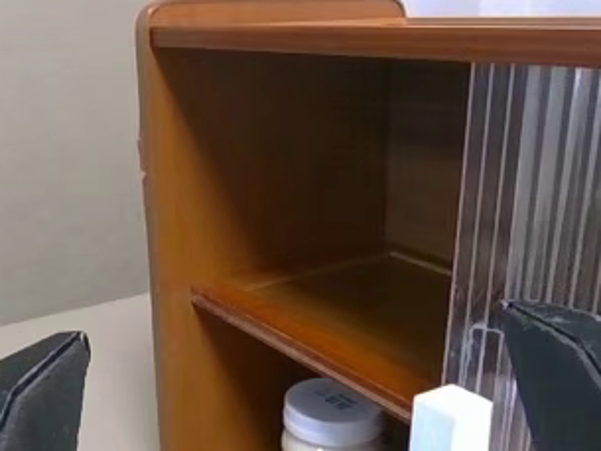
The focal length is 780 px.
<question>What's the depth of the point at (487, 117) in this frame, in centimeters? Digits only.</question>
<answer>25.9</answer>
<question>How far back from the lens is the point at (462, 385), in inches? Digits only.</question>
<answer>10.6</answer>
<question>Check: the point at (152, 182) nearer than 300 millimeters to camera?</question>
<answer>no</answer>
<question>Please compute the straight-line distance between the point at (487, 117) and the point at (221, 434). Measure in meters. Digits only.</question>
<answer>0.281</answer>
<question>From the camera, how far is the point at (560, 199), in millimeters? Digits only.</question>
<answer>245</answer>
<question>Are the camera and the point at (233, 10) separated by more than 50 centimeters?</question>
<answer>no</answer>
